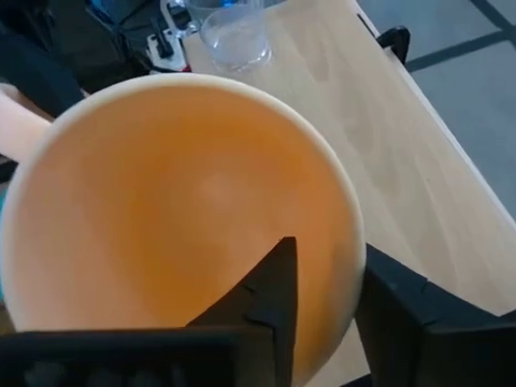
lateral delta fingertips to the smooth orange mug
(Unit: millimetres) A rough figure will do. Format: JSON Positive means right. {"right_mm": -58}
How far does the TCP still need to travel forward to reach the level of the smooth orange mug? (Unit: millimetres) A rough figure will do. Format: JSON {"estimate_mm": 25}
